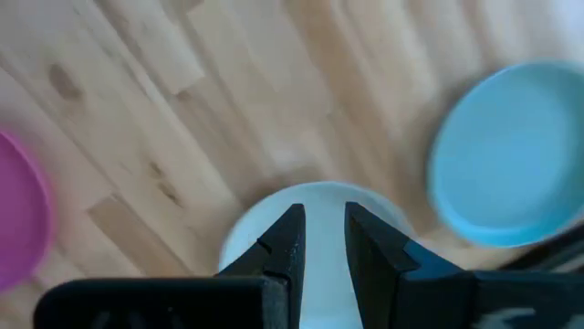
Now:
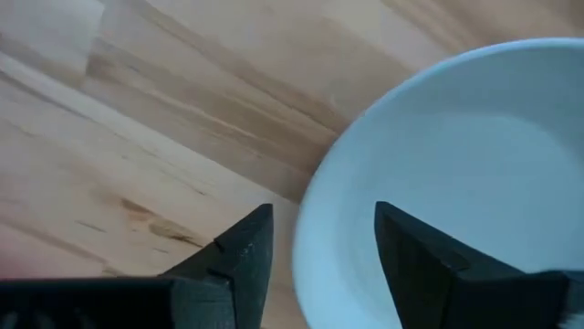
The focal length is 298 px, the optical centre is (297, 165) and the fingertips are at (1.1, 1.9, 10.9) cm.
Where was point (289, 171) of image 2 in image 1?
[249, 190]
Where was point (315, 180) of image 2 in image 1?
[261, 202]
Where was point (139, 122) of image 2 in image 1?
[187, 130]
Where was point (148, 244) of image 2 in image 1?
[151, 193]
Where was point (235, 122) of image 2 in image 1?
[237, 153]
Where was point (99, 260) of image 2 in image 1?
[114, 186]
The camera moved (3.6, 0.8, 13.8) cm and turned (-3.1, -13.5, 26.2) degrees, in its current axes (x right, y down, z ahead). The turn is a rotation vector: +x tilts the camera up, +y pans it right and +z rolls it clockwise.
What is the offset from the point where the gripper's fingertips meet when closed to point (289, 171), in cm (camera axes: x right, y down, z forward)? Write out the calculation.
Same point in image 1: (249, 190)
Lens distortion: small
Corrected for the turn = (249, 190) rotated by (3.1, 13.5, -26.2) degrees = (330, 177)
Shift in x = 330 − 289 = 41 px
Pixels from centre = 330 − 297 = 33 px
Depth = (focal length × move right − pixels from centre × move ahead) ÷ shift = (298 × 3.6 − 33 × 13.8) ÷ 41 = (1072.8 − 455.4) ÷ 41 = 617.4 ÷ 41 = 15.1 cm
Right of the camera = (x − centre x) × depth ÷ focal length = (289 − 297) × 15.1 ÷ 298 = -0.4 cm
Down from the camera = (y − centre y) × depth ÷ focal length = (171 − 165) × 15.1 ÷ 298 = 0.3 cm
From the fingertips = (right, down, depth) − fingertips = (-0.4, 0.3, 15.1) − (1.1, 1.9, 10.9) = (-1.5, -1.6, 4.2) cm
Is that point where the fingertips would close? no
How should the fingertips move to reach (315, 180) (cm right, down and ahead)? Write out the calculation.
Same point in image 1: (261, 202)
Lens distortion: small
Corrected for the turn = (261, 202) rotated by (3.1, 13.5, -26.2) degrees = (346, 183)
Shift in x = 346 − 315 = 31 px
Pixels from centre = 346 − 297 = 49 px
Depth = (focal length × move right − pixels from centre × move ahead) ÷ shift = (298 × 3.6 − 49 × 13.8) ÷ 31 = (1072.8 − 676.2) ÷ 31 = 396.6 ÷ 31 = 12.8 cm
Right of the camera = (x − centre x) × depth ÷ focal length = (315 − 297) × 12.8 ÷ 298 = 0.8 cm
Down from the camera = (y − centre y) × depth ÷ focal length = (180 − 165) × 12.8 ÷ 298 = 0.6 cm
From the fingertips = (right, down, depth) − fingertips = (0.8, 0.6, 12.8) − (1.1, 1.9, 10.9) = (-0.3, -1.3, 1.9) cm
Is that point where the fingertips would close? no
